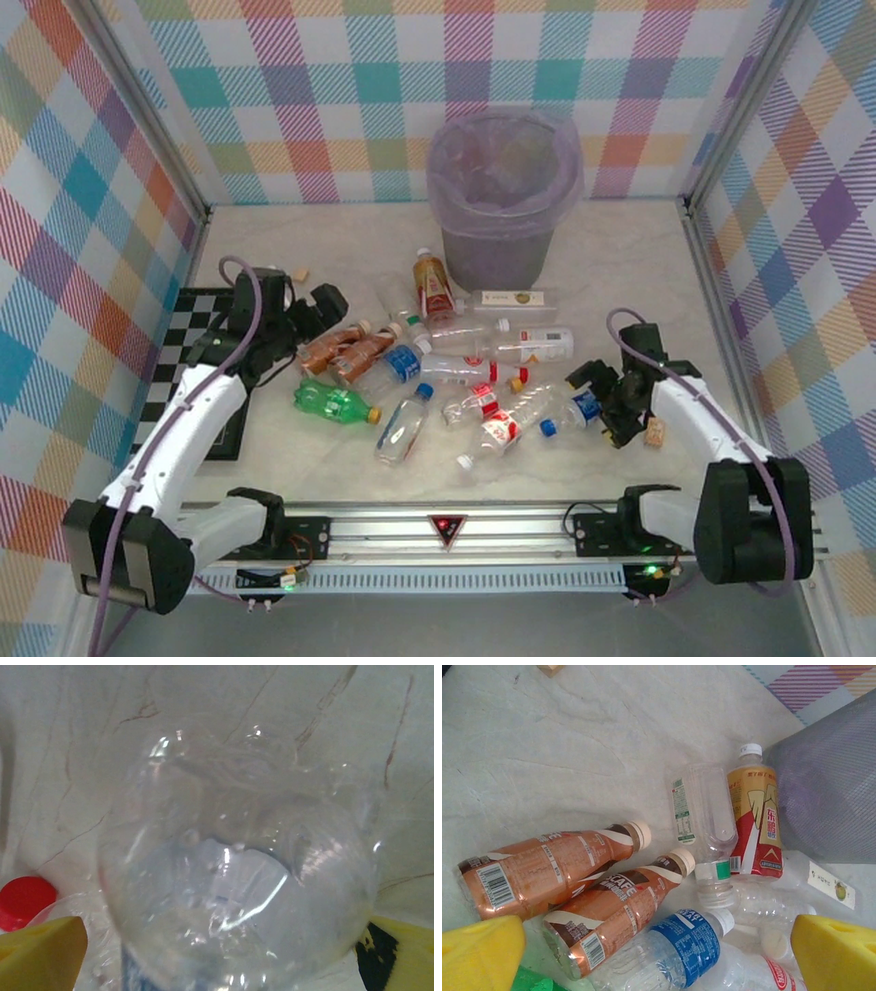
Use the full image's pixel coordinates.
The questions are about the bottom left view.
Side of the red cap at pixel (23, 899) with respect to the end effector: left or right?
Looks like left.
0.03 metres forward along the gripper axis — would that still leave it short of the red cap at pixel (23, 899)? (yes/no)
Yes
